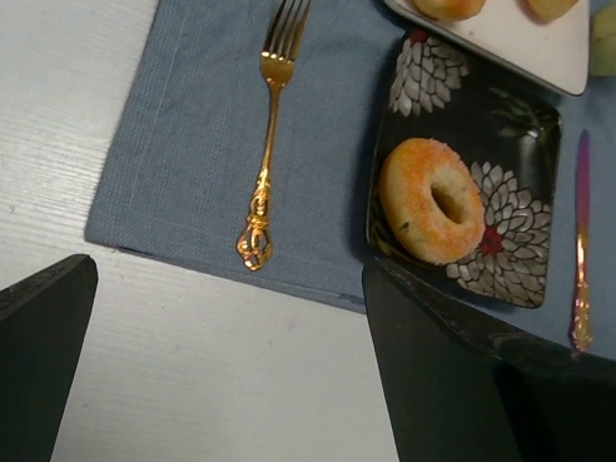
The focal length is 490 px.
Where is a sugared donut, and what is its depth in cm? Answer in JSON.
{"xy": [427, 188], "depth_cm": 35.1}
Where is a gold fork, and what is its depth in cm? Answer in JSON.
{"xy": [281, 50], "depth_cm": 36.5}
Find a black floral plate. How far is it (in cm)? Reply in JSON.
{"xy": [452, 98], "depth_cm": 42.2}
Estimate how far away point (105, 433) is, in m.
0.290
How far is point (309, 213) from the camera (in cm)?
36.0
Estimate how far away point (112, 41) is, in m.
0.322
